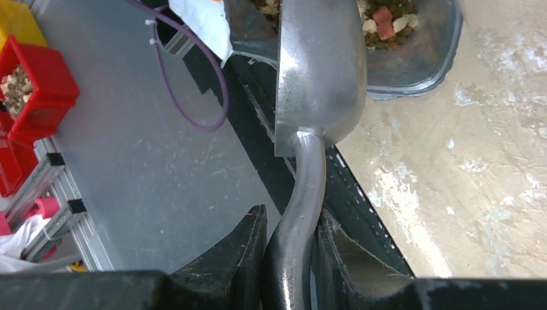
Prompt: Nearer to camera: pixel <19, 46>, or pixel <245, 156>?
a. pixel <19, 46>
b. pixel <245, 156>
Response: b

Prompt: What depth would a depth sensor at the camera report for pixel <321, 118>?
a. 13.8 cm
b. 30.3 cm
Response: a

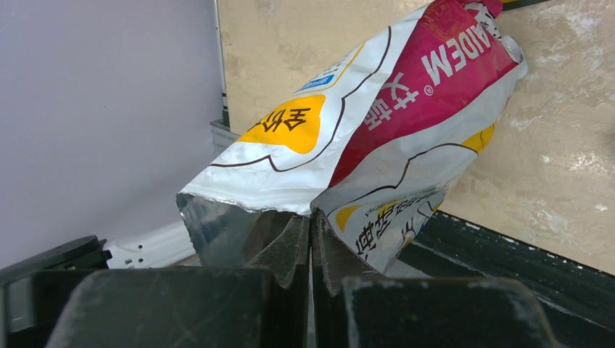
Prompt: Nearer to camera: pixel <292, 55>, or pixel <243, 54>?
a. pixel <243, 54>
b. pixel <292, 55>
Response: b

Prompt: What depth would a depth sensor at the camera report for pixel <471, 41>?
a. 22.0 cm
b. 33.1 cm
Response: a

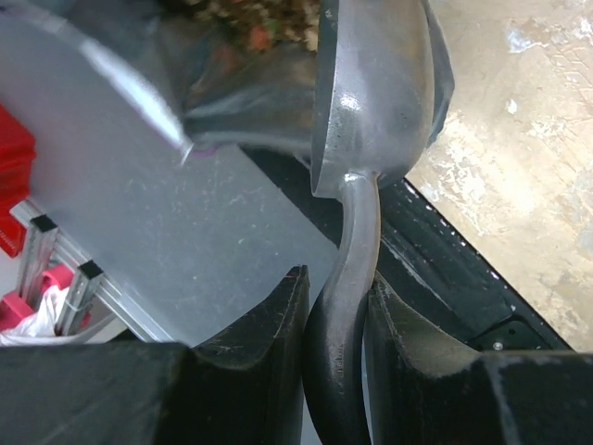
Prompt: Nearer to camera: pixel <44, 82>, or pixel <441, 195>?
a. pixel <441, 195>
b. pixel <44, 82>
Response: a

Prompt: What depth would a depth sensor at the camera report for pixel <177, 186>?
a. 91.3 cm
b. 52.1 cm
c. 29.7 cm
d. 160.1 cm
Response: b

